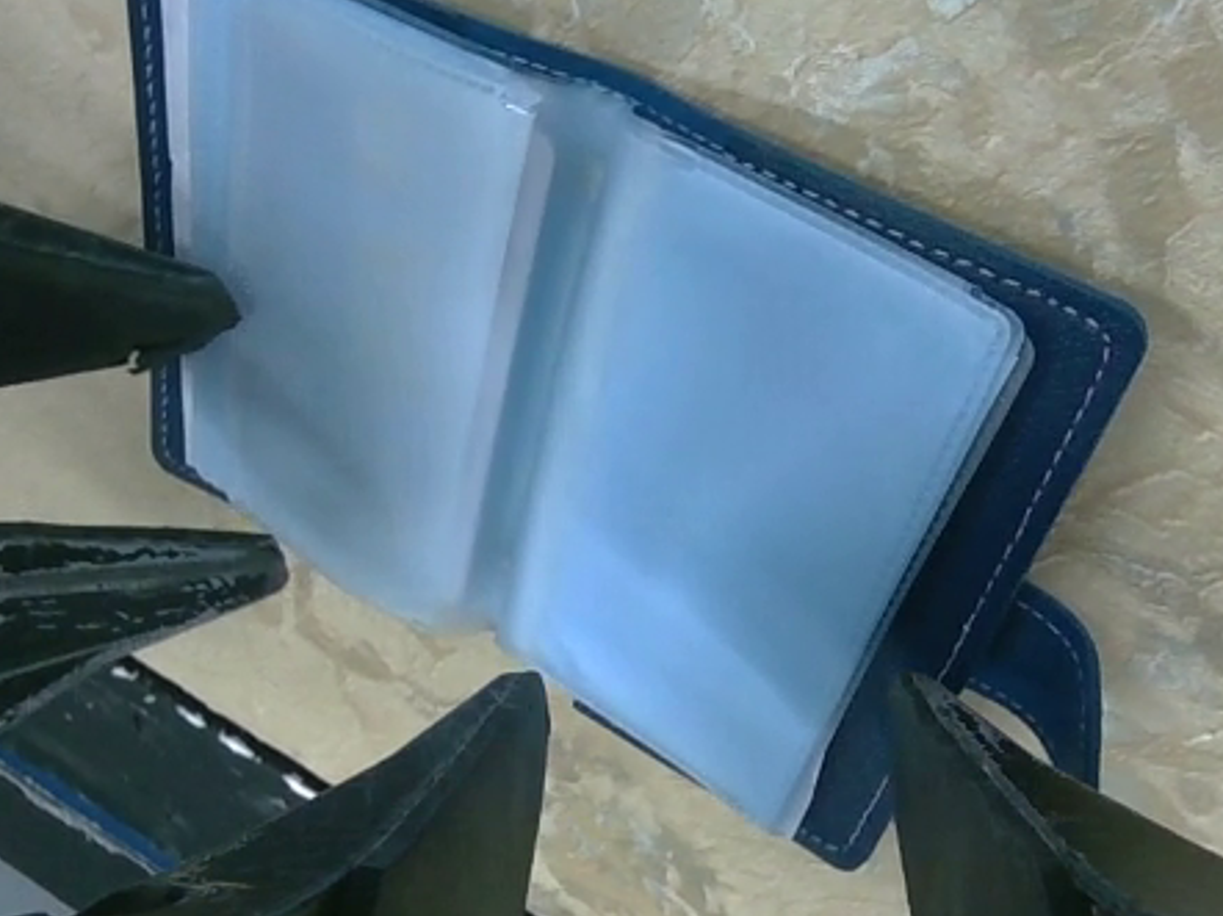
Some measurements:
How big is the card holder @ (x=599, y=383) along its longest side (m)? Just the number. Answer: 0.15
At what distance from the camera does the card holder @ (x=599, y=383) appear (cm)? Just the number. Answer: 16
